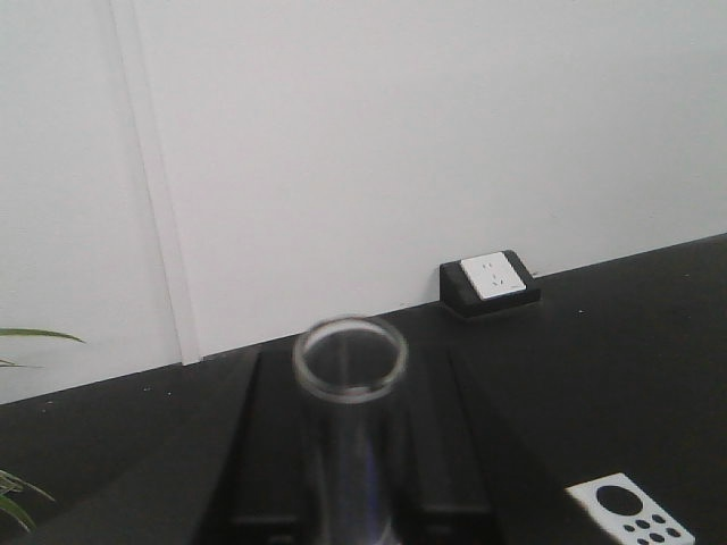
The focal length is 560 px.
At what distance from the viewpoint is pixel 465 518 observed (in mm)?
74

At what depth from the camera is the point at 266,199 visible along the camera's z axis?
834mm

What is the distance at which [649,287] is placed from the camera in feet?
3.18

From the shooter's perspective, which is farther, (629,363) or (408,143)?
(408,143)

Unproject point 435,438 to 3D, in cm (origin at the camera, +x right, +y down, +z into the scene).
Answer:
(1.3, 3.0, 8.8)

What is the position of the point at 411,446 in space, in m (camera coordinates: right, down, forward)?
(0.009, 0.031, 0.087)

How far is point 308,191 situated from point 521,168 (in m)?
0.39

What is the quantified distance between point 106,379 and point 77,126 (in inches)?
14.18

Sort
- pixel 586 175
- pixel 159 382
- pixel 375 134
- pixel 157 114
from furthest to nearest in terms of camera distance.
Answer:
pixel 586 175
pixel 375 134
pixel 159 382
pixel 157 114

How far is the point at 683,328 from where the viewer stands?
82.9 cm

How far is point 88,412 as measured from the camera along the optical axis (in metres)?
0.74

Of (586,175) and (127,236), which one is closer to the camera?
(127,236)

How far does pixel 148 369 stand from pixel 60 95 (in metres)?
0.40

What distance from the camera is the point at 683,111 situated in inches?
42.36

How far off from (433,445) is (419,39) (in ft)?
2.78

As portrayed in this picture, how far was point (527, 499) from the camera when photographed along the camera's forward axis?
0.07m

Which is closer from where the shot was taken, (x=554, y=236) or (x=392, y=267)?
(x=392, y=267)

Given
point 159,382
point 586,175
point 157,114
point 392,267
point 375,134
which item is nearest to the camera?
point 157,114

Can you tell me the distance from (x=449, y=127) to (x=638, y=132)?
40.1 cm

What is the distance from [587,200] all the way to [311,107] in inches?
22.10

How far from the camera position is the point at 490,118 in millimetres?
932

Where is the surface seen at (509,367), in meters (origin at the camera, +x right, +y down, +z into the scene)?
(0.216, 0.162, 0.768)

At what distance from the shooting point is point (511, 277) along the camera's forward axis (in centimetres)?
95.6
